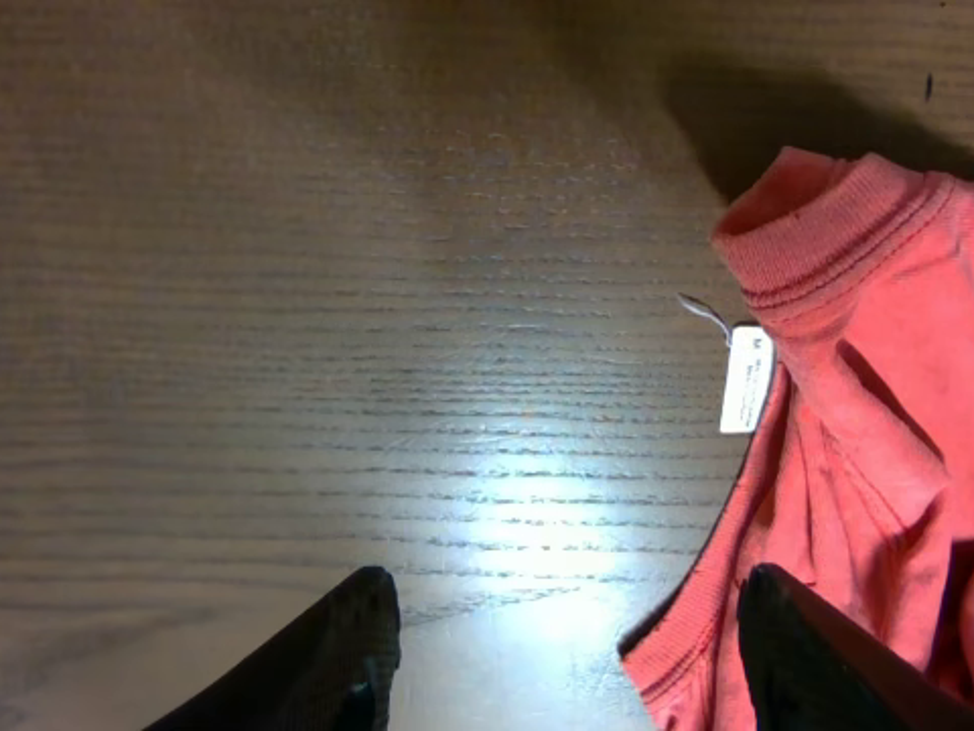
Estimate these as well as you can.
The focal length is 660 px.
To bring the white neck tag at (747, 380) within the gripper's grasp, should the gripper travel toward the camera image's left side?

No.

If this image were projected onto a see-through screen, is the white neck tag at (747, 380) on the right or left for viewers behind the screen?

Left.

